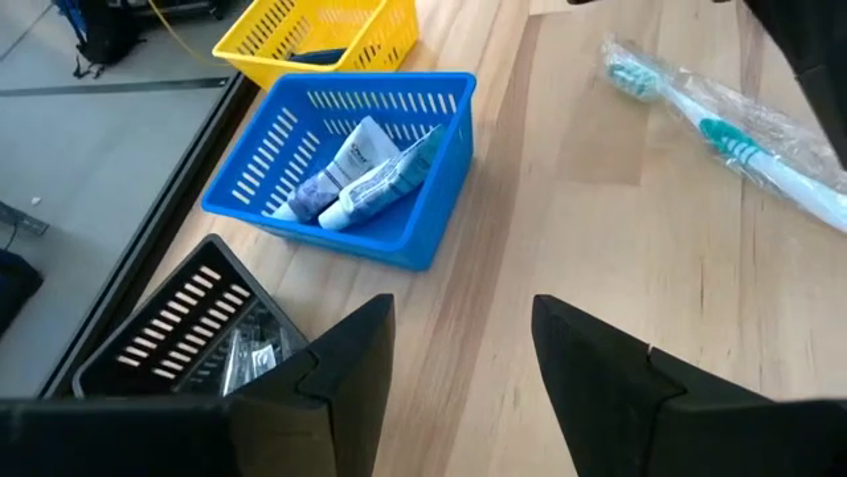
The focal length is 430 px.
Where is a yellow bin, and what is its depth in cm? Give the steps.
Position in the image: (283, 27)
Opposite edges: (216, 45), (412, 45)
Apparent size = 412 - 216 = 196 px
Physical size: about 16.5 cm
Depth = focal length * physical size / apparent size = 430 * 16.5 / 196 = 36.2 cm
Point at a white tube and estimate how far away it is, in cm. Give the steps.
Position in the image: (399, 176)
Opposite edges: (376, 168), (396, 198)
Apparent size = sqrt((396 - 376)^2 + (198 - 168)^2) = 36 px
Physical size: about 2.2 cm
Depth = focal length * physical size / apparent size = 430 * 2.2 / 36 = 26.3 cm
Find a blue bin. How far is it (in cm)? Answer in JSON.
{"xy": [315, 105], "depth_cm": 31.0}
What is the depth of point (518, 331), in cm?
22.0
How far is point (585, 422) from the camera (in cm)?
7.8
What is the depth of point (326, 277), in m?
0.279
